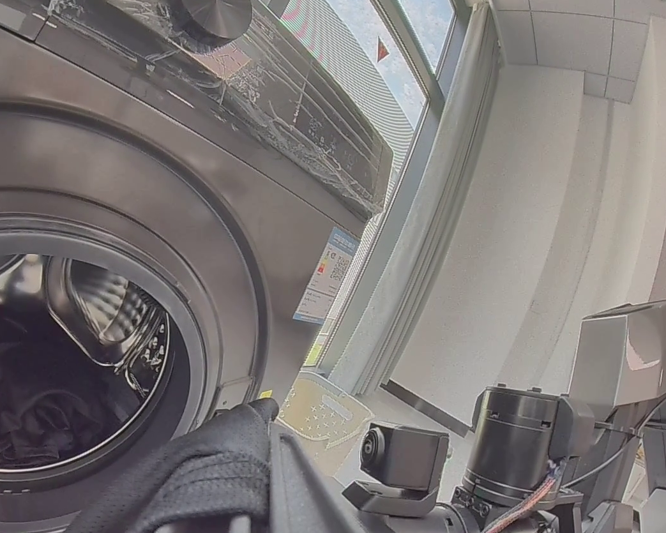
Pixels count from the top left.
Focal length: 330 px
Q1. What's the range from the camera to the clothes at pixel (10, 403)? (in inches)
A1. 9.3 inches

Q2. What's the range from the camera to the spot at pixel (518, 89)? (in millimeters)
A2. 2362 millimeters

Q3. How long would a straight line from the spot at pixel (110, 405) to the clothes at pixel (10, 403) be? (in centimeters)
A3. 12.2 centimeters

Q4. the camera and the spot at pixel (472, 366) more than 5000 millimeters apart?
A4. no

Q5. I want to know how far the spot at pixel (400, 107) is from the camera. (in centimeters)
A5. 192.5 centimeters

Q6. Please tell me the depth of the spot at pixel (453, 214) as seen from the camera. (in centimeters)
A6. 234.1 centimeters

